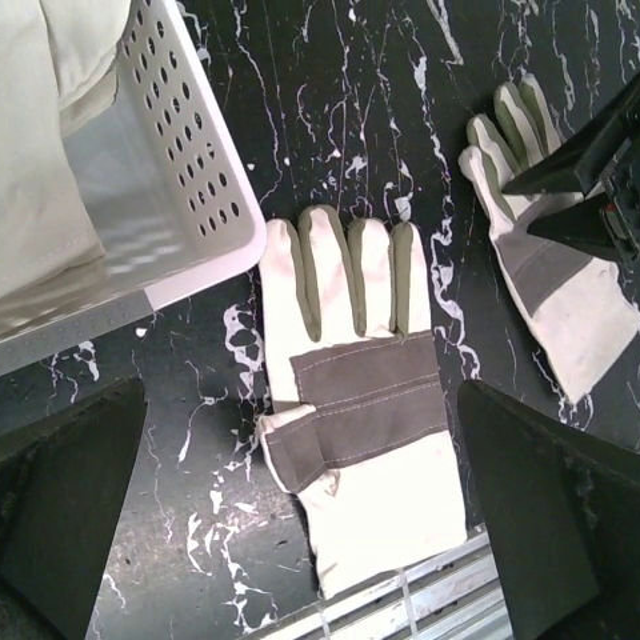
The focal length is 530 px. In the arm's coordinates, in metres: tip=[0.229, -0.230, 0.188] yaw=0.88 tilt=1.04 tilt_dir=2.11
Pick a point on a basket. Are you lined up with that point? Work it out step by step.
Basket: at (170, 200)
Going straight down, the gripper lands at: (154, 377)
Error right in the image ≈ 0.005 m
Error up in the image ≈ 0.103 m
Image right, in the arm's axes = (cos(yaw), sin(yaw)) = (cos(0.88), sin(0.88)) = (0.637, 0.771)
Image up, in the arm's axes = (-sin(yaw), cos(yaw)) = (-0.771, 0.637)
Move = error right * image right + error up * image up = 0.005 * (0.637, 0.771) + 0.103 * (-0.771, 0.637) = (-0.076, 0.069) m
New position = tip + move = (0.229, -0.230) + (-0.076, 0.069) = (0.153, -0.161) m
Distance to move = sqrt((-0.076)^2 + 0.069^2) = 0.103 m
Lined up (within 0.02 m)? 0.103 >= 0.02, so no
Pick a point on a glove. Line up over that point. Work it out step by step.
Glove: at (356, 440)
Going straight down, the gripper lands at: (154, 377)
Error right in the image ≈ 0.127 m
Error up in the image ≈ -0.042 m
Image right, in the arm's axes = (cos(yaw), sin(yaw)) = (cos(0.88), sin(0.88)) = (0.637, 0.771)
Image up, in the arm's axes = (-sin(yaw), cos(yaw)) = (-0.771, 0.637)
Move = error right * image right + error up * image up = 0.127 * (0.637, 0.771) + (-0.042) * (-0.771, 0.637) = (0.113, 0.071) m
New position = tip + move = (0.229, -0.230) + (0.113, 0.071) = (0.342, -0.159) m
Distance to move = sqrt(0.113^2 + 0.071^2) = 0.133 m
Lined up before moving (within 0.02 m)? 0.133 >= 0.02, so no
